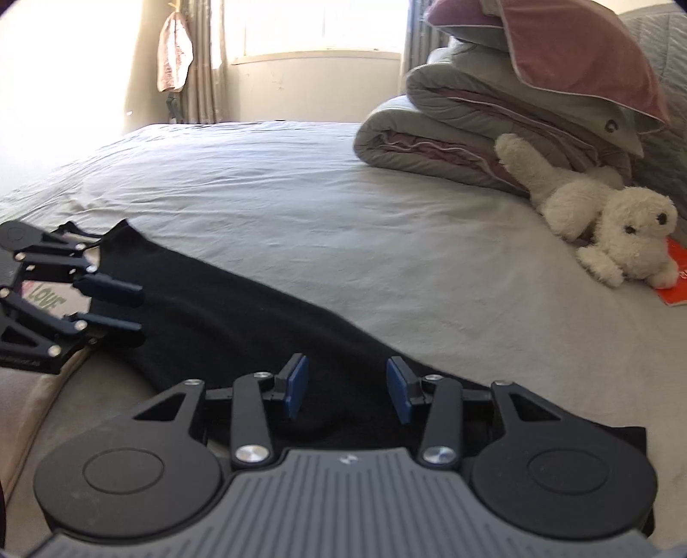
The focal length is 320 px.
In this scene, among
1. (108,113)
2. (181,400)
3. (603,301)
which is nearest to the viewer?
(181,400)

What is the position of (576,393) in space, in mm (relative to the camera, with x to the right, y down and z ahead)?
(162, 76, 173)

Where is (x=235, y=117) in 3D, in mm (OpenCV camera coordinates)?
(-924, -1400, 2291)

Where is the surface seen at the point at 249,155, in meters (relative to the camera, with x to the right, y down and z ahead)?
(-0.229, -0.310, 0.695)

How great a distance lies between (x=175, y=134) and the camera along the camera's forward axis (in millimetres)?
1166

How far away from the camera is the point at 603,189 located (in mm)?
326

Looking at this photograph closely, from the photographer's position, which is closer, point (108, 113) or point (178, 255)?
point (178, 255)

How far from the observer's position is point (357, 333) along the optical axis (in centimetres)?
22.2

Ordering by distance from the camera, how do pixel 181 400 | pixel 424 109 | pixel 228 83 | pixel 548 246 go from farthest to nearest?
1. pixel 228 83
2. pixel 424 109
3. pixel 548 246
4. pixel 181 400

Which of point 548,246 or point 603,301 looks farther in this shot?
point 548,246

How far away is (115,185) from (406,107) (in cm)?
65.3

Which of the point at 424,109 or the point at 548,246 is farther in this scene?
the point at 424,109

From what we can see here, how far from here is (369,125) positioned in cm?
57.1

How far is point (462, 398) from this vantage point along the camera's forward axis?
8.3cm

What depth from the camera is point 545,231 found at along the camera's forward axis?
1.201 feet

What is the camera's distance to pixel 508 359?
206 mm

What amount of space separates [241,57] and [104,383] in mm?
2749

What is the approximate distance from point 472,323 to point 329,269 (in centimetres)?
13.6

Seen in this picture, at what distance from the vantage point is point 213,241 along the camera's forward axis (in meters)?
0.34

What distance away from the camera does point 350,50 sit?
1906mm

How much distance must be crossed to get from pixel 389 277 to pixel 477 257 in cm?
10.4

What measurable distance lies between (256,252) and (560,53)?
0.49 m

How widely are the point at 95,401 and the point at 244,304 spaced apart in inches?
5.49
